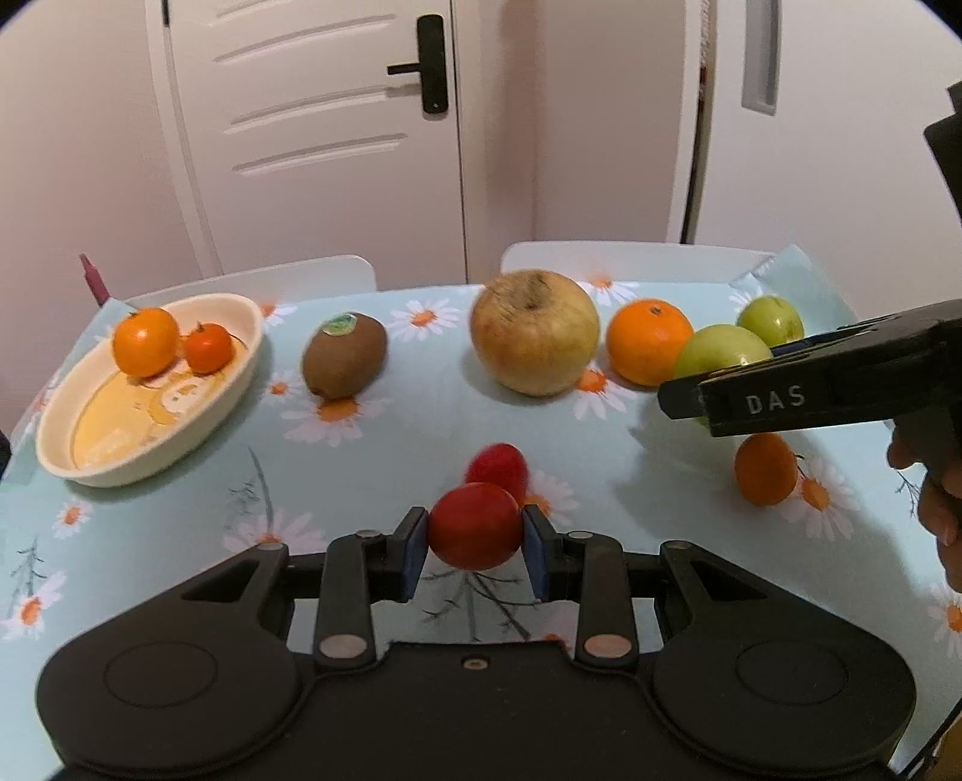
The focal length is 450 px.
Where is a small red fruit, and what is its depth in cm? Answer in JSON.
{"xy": [499, 465], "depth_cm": 18.5}
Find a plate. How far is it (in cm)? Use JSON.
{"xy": [108, 429], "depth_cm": 24.4}
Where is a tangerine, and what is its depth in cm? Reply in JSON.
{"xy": [646, 337], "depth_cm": 24.3}
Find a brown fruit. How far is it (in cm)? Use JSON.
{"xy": [346, 354], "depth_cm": 25.1}
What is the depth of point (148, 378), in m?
0.286
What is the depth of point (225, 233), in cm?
109.6
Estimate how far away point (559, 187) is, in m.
0.823
